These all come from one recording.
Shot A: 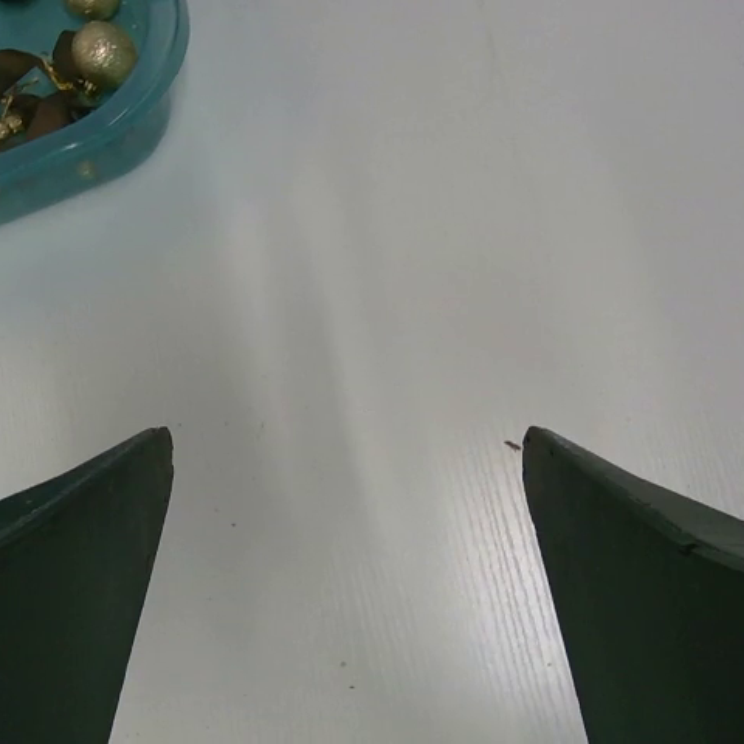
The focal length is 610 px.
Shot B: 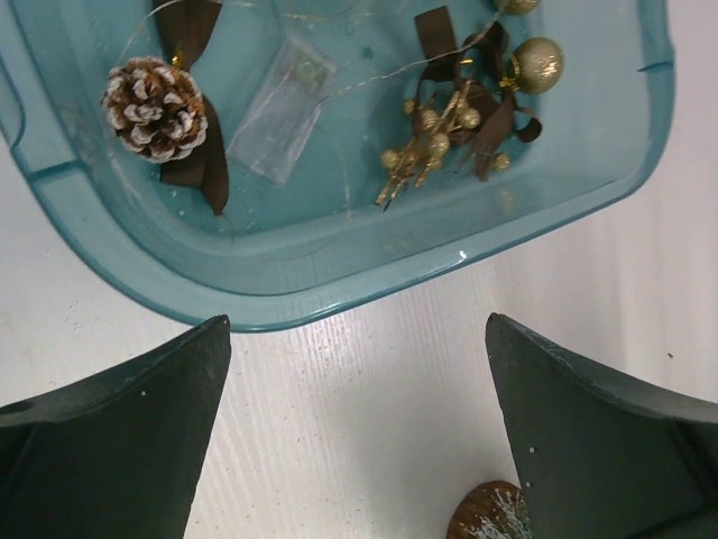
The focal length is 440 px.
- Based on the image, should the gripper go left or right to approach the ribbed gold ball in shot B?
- Right.
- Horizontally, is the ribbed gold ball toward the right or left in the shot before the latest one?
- Left.
